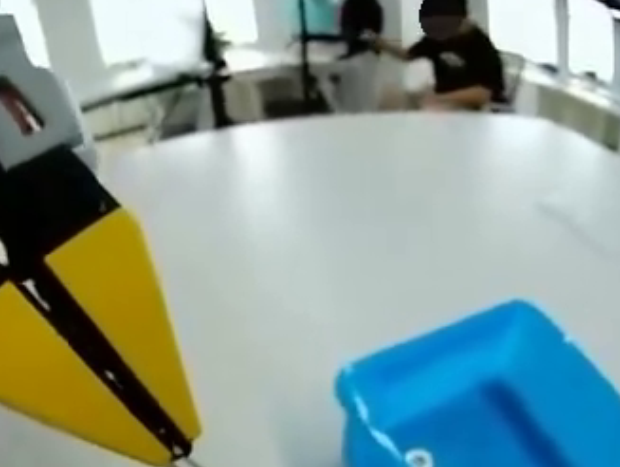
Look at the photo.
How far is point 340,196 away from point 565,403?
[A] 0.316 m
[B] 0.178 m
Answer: A
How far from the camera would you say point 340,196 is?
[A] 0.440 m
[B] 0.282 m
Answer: A
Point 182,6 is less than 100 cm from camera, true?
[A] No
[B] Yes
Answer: B
